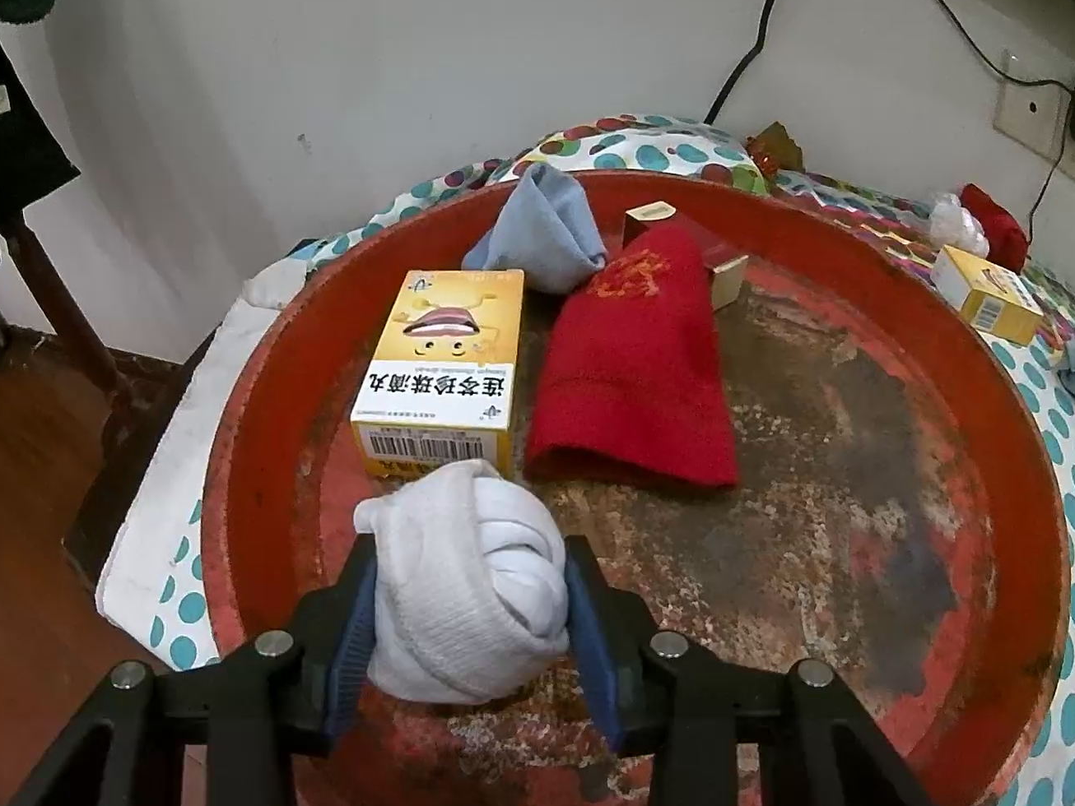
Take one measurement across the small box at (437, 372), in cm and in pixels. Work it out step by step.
True size ~ 5.0 cm
Opposite edges: (368, 367), (514, 378)
Size in the image = sqrt((514 - 368)**2 + (378 - 367)**2) = 146 px
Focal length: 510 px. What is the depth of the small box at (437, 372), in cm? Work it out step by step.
Depth = focal length * true size / size in the image = 510 * 5.0 / 146 = 17.5 cm
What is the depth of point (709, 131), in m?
0.339
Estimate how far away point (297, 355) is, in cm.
18.8
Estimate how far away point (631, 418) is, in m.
0.152
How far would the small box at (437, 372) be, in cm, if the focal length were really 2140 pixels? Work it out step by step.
Depth = focal length * true size / size in the image = 2140 * 5.0 / 146 = 73.3 cm
